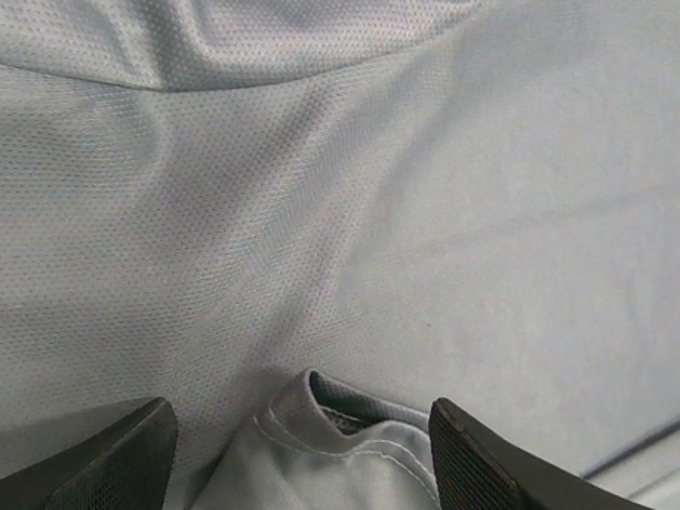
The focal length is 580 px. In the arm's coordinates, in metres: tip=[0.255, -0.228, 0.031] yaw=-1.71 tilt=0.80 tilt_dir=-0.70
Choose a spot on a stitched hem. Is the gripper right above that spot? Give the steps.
Stitched hem: pixel (334, 424)
Spot straight below the gripper: (273, 397)
Error right in the picture ≈ 0.017 m
Error up in the picture ≈ -0.010 m
Picture right, in the arm's axes = (cos(yaw), sin(yaw)) = (cos(-1.71), sin(-1.71)) = (-0.139, -0.990)
Picture up, in the arm's axes = (-sin(yaw), cos(yaw)) = (0.990, -0.139)
Move = error right * picture right + error up * picture up = 0.017 * (-0.139, -0.990) + (-0.010) * (0.990, -0.139) = (-0.012, -0.015) m
New position = tip + move = (0.255, -0.228) + (-0.012, -0.015) = (0.243, -0.243) m
Distance to move = sqrt((-0.012)^2 + (-0.015)^2) = 0.019 m
Lined up (within 0.02 m)? 0.019 < 0.02, so yes
